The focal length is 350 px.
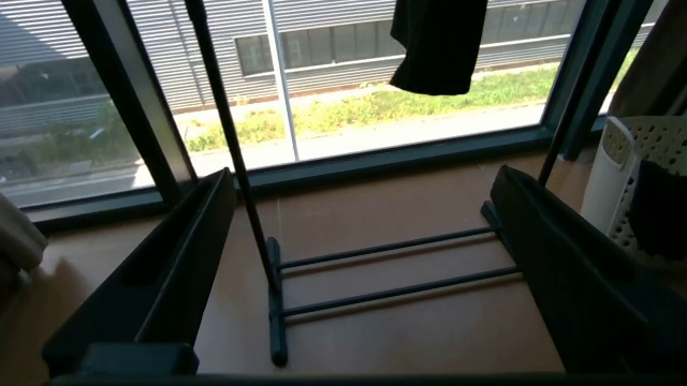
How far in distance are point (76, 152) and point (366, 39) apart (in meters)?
1.082

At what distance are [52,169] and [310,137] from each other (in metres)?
0.921

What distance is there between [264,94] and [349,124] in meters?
0.340

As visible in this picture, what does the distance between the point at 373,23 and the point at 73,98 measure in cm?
100.8

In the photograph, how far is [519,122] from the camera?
1461 millimetres

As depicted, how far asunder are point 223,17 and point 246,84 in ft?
0.709

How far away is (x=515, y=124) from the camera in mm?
1463

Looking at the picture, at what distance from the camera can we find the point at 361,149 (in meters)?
1.426

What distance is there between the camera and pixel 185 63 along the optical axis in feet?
3.724

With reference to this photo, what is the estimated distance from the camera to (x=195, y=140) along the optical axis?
127.7cm

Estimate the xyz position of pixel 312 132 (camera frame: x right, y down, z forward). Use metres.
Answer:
(-0.108, -0.243, 1.357)

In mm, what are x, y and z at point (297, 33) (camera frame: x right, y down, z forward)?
(-144, -545, 1172)

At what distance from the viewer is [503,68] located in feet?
4.308

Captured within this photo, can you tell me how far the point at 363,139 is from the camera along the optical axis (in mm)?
1423

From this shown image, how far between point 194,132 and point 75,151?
0.402 meters

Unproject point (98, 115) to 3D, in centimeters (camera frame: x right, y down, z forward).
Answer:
(-80.5, -26.6, 114.9)

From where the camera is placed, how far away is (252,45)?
116.3 cm

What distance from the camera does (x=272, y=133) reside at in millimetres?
1327
